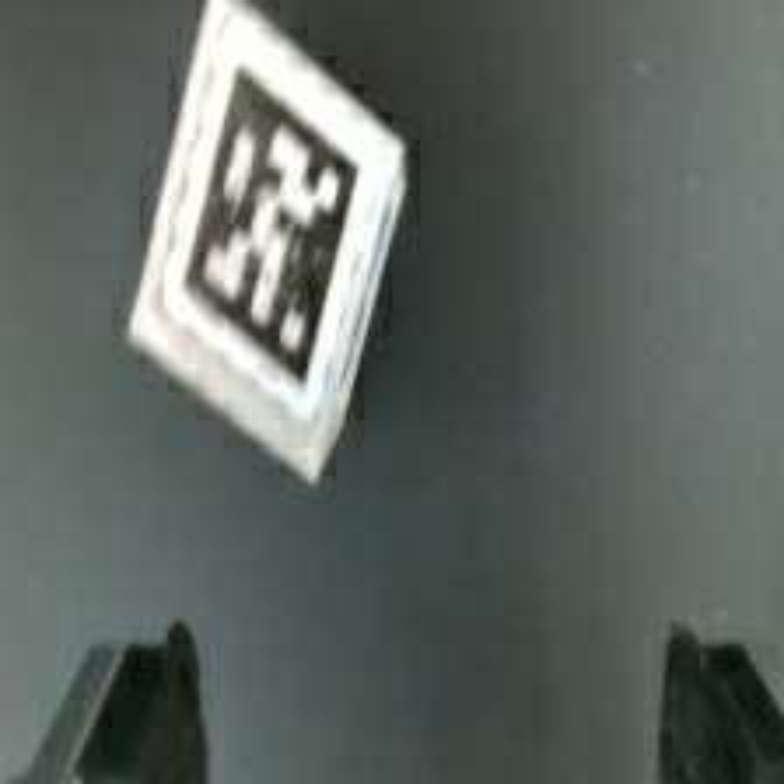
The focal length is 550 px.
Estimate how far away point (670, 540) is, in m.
0.111
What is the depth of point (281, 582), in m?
0.114
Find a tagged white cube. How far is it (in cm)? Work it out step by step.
Position in the image: (281, 197)
Edge pixels: (160, 214), (381, 266)
Size in the image = √((381 - 160)² + (266 - 214)²) = 227 px
True size ≈ 3.2 cm
Depth = focal length × true size / size in the image = 550 × 3.2 / 227 = 7.8 cm
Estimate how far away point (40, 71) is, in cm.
11.0
